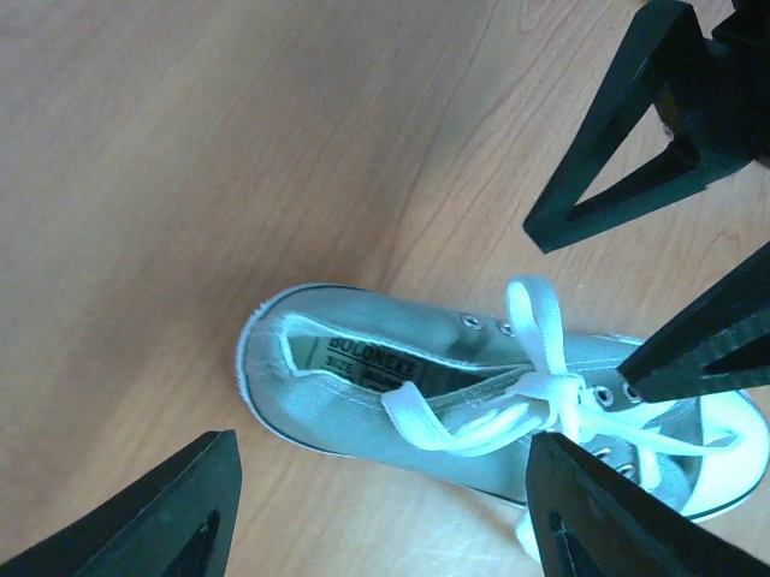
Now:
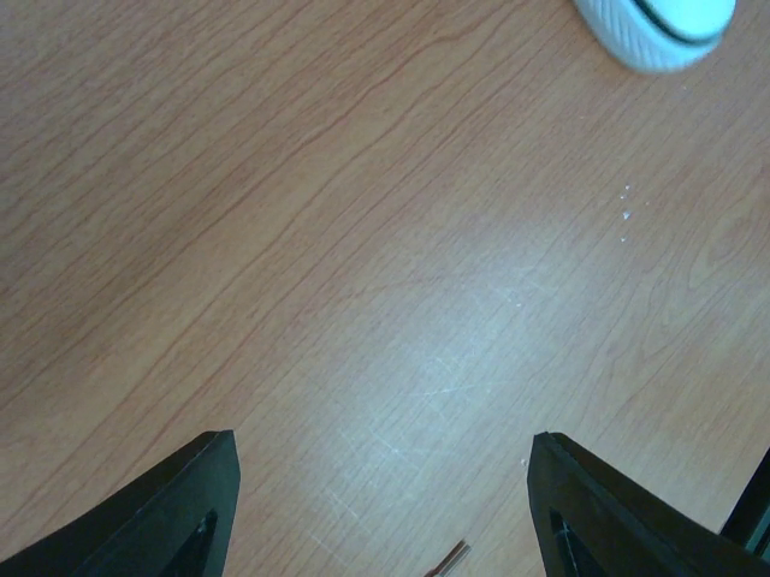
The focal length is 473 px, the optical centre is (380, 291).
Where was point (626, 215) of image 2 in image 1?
hidden
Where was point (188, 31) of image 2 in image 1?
[64, 477]
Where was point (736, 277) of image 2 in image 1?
hidden
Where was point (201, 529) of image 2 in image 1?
on the gripper
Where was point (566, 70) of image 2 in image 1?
hidden
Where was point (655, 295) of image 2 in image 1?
hidden
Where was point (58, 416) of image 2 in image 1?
out of view
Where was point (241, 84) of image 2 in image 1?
hidden
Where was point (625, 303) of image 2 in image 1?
hidden
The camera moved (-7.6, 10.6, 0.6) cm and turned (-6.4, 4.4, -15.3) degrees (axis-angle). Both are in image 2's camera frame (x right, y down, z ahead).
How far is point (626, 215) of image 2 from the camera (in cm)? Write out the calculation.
Same point in image 1: hidden, so can't triangulate
Estimated depth ≈ 24.3 cm
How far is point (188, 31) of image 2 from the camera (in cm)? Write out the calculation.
Same point in image 1: (64, 477)
Lens distortion: small
With the camera's turn undone = (64, 477) rotated by (6.4, -4.4, 15.3) degrees = (-14, 332)
Shift in y = 332 − 31 = 301 px
Pixels from centre = 332 − 291 = 41 px
Depth = (focal length × move down − pixels from centre × move ahead) / shift = (473 × 10.6 − 41 × 0.6) / 301 = (5013.8 − 24.6) / 301 = 4989.2 / 301 = 16.6 cm
